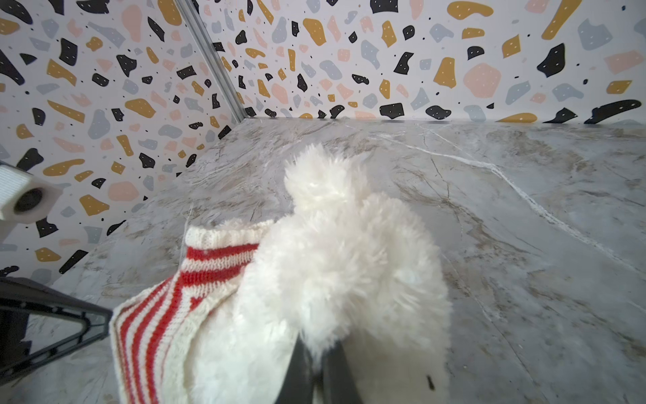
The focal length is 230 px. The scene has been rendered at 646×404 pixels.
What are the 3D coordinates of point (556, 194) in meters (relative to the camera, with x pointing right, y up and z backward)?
(0.310, 0.006, -0.295)

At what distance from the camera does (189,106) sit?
2.234ft

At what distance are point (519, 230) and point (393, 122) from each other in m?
0.32

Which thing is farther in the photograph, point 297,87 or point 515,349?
point 297,87

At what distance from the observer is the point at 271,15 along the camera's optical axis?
53.8cm

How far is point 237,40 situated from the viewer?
0.63 metres

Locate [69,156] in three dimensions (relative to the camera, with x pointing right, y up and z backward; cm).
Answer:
(-54.7, 8.7, -50.0)

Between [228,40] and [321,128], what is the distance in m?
0.36

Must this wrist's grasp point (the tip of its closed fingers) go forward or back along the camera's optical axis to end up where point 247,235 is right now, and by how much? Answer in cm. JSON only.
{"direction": "forward", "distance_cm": 4.4}

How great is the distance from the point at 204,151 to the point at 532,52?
0.81m

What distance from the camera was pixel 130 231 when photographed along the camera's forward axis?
19.94 inches

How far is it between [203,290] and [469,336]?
9.66 inches

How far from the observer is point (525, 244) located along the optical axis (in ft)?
0.87

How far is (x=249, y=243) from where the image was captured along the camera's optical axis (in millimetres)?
138

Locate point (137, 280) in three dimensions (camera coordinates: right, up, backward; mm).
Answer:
(-314, -134, -397)

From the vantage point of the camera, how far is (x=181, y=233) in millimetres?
452

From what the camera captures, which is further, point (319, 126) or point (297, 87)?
point (297, 87)

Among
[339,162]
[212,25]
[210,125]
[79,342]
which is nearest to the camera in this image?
[339,162]

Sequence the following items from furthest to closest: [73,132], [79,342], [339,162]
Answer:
[73,132] → [79,342] → [339,162]

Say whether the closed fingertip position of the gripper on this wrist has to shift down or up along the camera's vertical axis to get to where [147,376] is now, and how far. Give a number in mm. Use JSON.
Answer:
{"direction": "down", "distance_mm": 39}

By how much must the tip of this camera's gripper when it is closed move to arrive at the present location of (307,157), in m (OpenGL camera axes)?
(-0.005, 0.072, -0.033)

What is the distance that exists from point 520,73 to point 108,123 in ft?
2.83

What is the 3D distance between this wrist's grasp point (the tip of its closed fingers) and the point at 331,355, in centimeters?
2.5

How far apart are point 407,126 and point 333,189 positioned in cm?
43.5

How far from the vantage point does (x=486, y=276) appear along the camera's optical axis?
9.96 inches

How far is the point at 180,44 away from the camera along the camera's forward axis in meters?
0.63

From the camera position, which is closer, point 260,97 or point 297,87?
point 297,87
